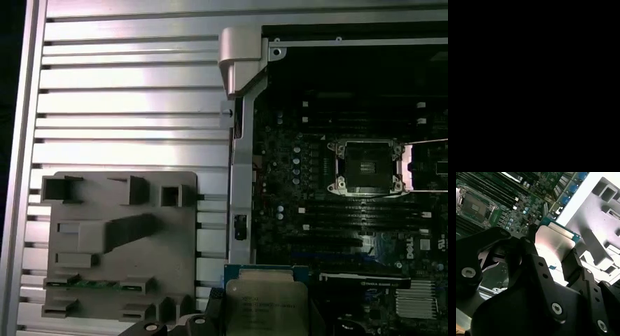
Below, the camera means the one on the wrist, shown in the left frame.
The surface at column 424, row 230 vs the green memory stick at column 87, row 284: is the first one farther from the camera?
no
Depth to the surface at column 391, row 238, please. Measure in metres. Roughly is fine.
Estimated at 0.31 metres.
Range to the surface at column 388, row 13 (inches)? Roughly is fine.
The surface at column 388, row 13 sits about 15 inches away.
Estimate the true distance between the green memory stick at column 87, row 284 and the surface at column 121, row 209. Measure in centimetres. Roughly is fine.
My estimate is 11 centimetres.
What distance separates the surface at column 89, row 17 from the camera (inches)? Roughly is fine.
Approximately 16 inches.
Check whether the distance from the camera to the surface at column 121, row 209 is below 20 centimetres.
no
